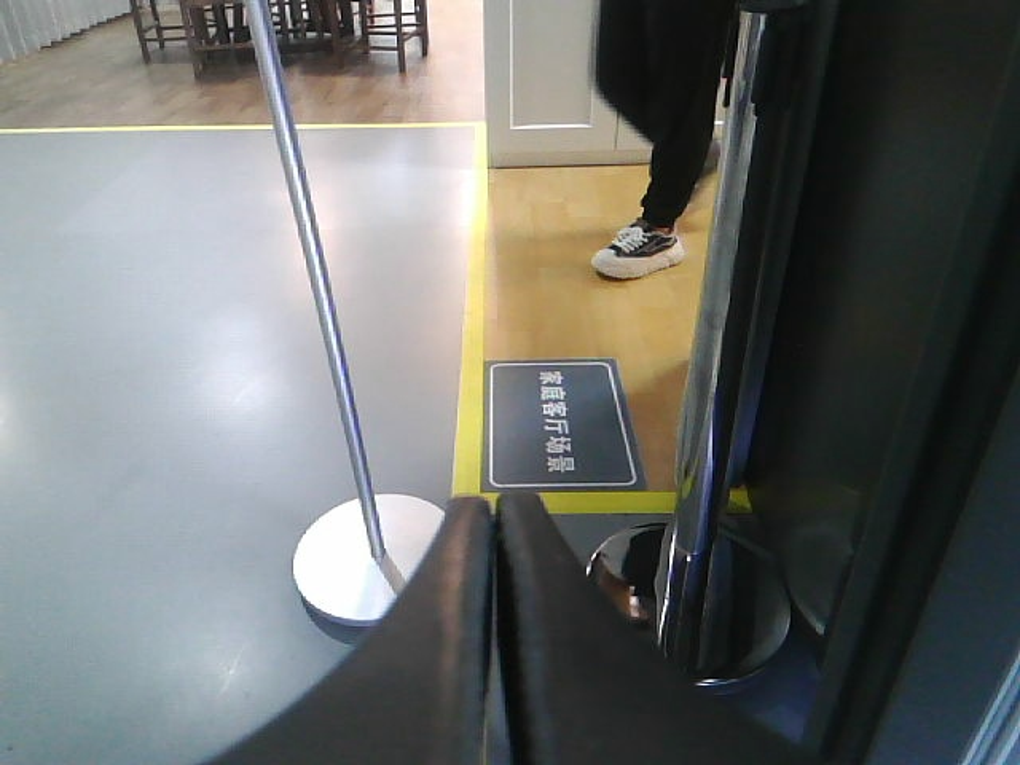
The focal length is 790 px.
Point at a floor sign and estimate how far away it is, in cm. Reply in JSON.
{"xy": [558, 421], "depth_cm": 163.7}
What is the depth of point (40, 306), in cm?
217.0
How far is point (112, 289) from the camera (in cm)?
225.2
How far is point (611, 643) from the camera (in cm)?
7.8
